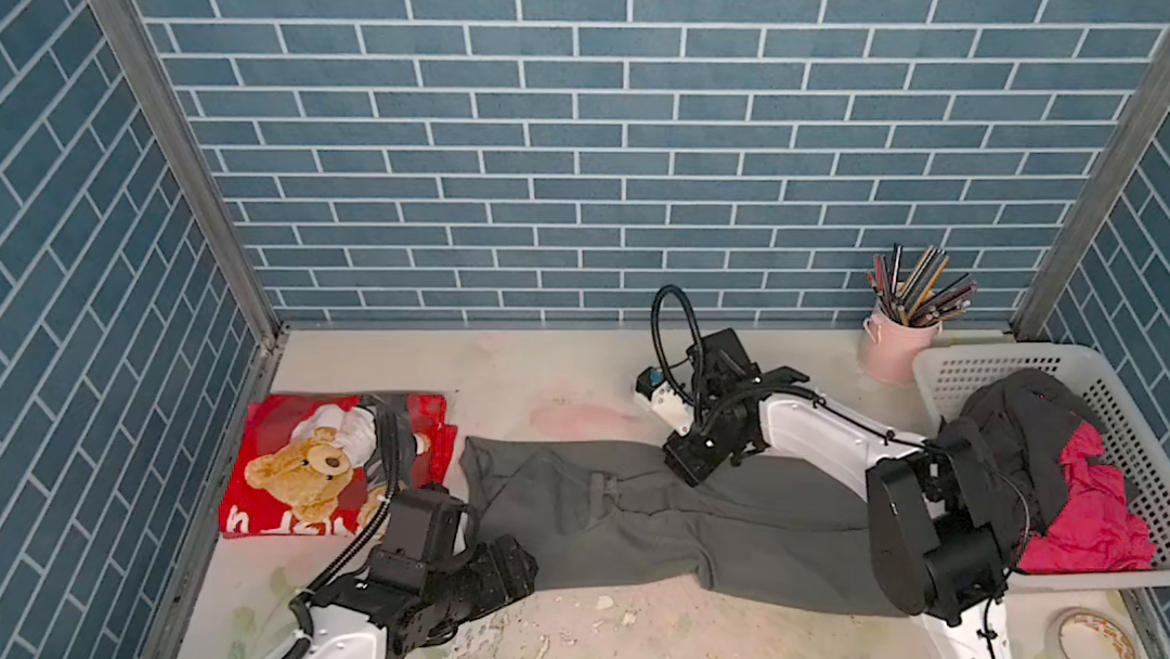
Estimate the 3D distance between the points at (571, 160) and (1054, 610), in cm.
81.0
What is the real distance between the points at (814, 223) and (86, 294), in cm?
89.7
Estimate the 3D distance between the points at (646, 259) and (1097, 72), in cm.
60.6
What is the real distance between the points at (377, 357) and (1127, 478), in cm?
102.8
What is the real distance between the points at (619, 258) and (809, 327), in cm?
32.8
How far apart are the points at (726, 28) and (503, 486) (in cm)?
61.2
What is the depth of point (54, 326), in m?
0.798
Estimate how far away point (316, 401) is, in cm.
107.5
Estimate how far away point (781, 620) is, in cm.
93.4
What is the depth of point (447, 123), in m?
1.000
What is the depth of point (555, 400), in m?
1.147
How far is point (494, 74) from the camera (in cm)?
95.6
